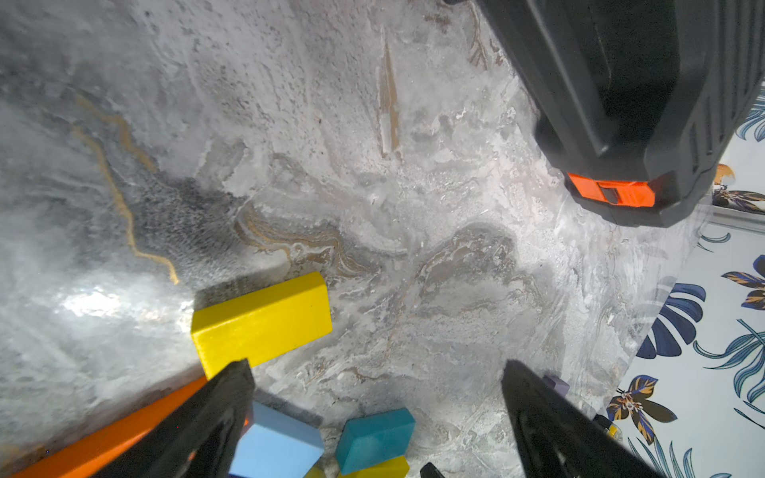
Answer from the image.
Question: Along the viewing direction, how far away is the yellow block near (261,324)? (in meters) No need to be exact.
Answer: 0.12 m

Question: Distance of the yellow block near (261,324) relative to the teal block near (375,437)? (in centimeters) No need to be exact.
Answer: 13 cm

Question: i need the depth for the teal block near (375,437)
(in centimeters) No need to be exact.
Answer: 19 cm

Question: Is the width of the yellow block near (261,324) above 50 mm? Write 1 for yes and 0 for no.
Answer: 0

